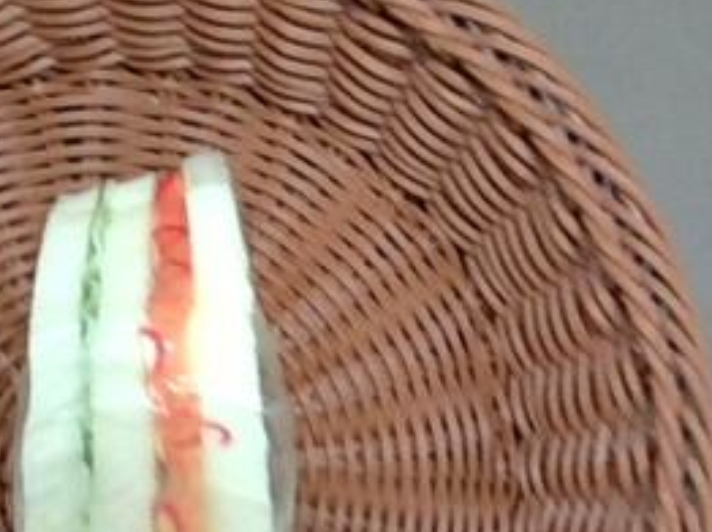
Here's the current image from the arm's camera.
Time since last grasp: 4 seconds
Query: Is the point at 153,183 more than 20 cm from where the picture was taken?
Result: Yes.
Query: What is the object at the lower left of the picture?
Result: A wrapped sandwich
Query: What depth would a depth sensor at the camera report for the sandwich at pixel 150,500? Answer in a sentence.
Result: That's 19.0 cm.
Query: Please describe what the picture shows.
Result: The picture shows a wrapped sandwich with white bread and green and orange-red fillings resting in a brown woven basket on a grey surface.
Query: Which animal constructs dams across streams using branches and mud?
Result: The beaver
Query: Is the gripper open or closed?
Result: The gripper is not visible in this picture, so its state cannot be determined.
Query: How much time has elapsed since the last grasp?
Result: It has been 4 seconds since the last grasp.
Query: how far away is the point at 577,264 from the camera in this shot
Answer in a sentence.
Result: That's 26.2 cm.
